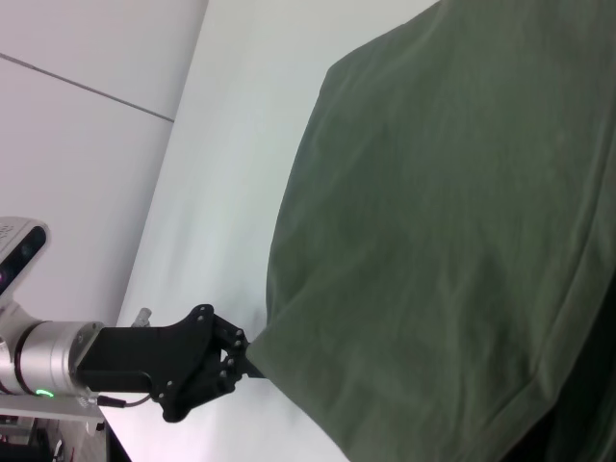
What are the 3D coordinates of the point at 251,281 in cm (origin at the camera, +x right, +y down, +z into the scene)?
(-5.4, 4.2, 50.7)

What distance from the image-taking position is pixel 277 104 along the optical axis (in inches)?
21.63

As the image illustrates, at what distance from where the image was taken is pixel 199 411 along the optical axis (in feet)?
1.721

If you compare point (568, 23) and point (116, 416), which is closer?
point (568, 23)

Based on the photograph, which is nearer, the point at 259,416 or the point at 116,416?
the point at 259,416

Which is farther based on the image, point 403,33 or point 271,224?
point 271,224

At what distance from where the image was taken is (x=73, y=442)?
3416mm

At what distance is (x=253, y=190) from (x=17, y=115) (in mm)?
369

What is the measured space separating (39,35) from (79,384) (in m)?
0.491

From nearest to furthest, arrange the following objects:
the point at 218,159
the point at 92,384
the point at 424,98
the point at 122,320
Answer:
the point at 424,98 < the point at 92,384 < the point at 218,159 < the point at 122,320

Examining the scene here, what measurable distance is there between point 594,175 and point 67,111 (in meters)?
0.678

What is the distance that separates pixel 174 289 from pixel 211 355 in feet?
0.824

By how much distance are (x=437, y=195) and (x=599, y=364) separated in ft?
0.411

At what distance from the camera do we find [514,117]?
0.958 feet

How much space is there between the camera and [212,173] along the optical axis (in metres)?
0.648

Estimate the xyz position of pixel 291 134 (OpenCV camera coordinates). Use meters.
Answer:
(-0.020, -0.087, 0.512)

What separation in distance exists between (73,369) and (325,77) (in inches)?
11.45

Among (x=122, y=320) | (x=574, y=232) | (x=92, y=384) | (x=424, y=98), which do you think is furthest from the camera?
(x=122, y=320)

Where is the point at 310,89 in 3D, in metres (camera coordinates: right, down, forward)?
(-0.003, -0.124, 0.502)

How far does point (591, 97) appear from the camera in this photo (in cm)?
26.6

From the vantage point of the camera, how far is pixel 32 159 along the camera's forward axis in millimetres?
737

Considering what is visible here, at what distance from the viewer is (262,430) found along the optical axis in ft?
1.415

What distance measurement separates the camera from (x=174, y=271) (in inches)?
26.37
